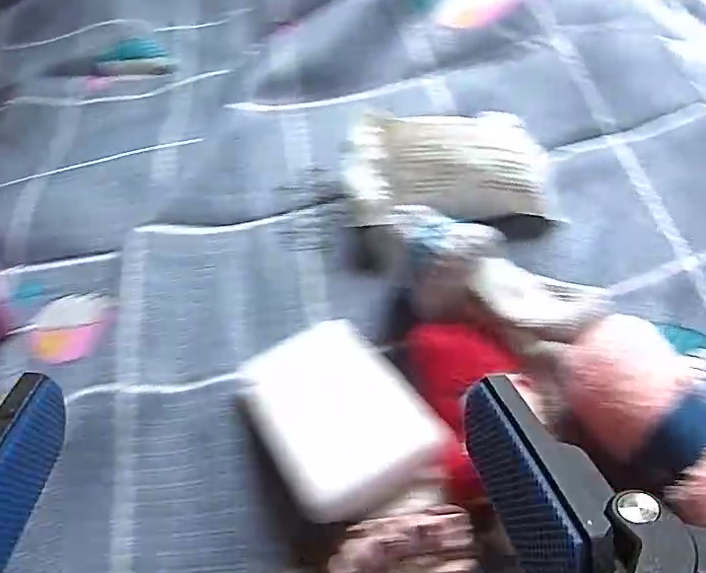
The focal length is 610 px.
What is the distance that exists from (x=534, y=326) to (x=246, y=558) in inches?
6.33

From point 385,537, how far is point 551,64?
0.345 metres

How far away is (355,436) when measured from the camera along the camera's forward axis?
0.238 meters

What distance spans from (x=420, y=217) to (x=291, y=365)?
0.093m

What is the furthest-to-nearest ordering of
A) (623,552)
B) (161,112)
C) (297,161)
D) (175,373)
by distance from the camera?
(161,112)
(297,161)
(175,373)
(623,552)

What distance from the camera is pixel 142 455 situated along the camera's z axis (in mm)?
278

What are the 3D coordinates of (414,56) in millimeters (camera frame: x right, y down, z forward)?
(51, -174, 440)

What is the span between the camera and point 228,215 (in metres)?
0.371

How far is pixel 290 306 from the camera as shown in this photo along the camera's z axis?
32.7 cm

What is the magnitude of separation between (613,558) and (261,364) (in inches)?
8.97

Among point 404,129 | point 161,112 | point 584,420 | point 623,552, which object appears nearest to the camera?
point 623,552

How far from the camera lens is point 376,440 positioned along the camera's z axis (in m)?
0.234

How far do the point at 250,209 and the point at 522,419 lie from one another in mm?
297

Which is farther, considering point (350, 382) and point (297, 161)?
point (297, 161)

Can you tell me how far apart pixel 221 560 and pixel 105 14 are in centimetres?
54.5

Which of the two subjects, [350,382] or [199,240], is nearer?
[350,382]

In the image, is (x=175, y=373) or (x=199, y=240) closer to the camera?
(x=175, y=373)

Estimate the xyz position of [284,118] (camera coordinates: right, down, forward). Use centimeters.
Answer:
(-4.8, -12.0, 42.1)

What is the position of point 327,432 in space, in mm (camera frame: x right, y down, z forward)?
(-9, 60, 244)

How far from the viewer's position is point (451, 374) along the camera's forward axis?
0.839 feet

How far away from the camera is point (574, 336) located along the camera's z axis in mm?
261

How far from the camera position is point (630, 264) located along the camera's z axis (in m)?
0.315

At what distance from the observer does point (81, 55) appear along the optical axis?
516 mm
